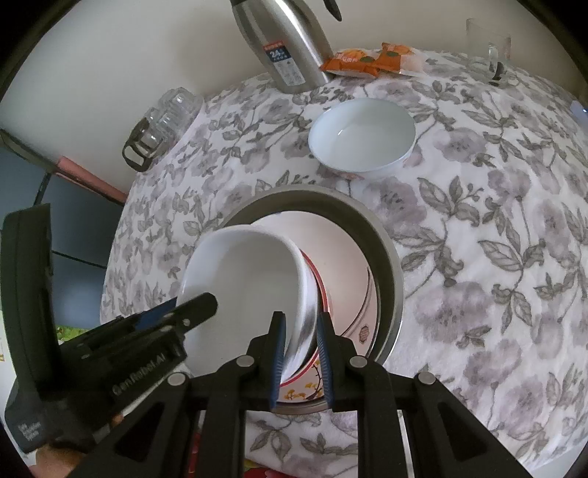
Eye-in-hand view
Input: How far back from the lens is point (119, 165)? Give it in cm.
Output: 86.7 cm
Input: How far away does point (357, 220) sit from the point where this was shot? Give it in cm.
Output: 20.1 cm
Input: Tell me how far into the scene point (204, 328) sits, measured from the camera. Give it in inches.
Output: 6.2 in
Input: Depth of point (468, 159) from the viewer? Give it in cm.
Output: 19.1 cm
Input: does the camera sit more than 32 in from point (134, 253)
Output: No
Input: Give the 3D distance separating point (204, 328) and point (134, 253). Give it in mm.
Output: 404 mm
